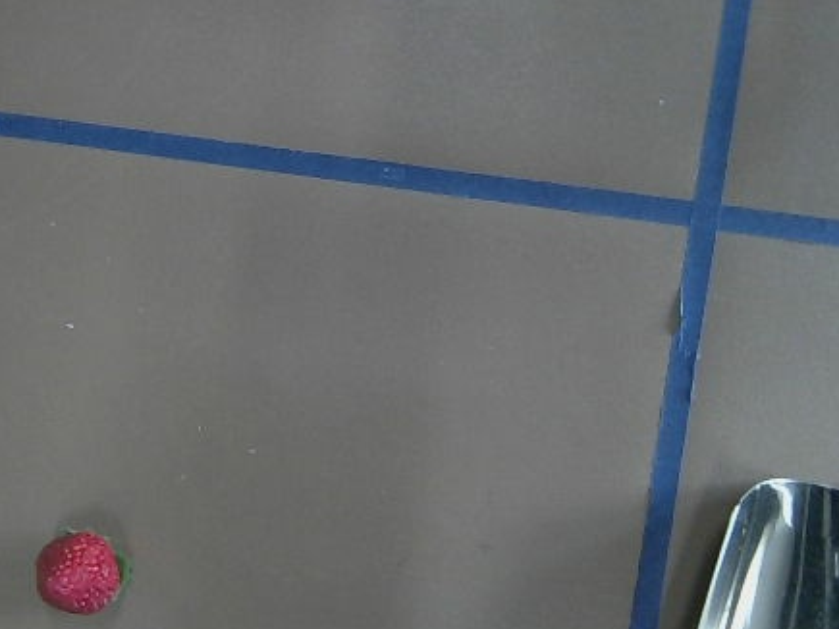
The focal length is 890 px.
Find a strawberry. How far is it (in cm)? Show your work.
Location: (78, 566)
Endpoints: (37, 573), (122, 573)
Span in the image = 122 − 37 = 85 px
Real span ≈ 3.1 cm
Depth = focal length × real span ÷ span in the image = 890 × 3.1 ÷ 85 = 32.5 cm
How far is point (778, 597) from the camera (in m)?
0.317
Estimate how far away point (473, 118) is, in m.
0.349
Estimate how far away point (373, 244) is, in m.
0.352
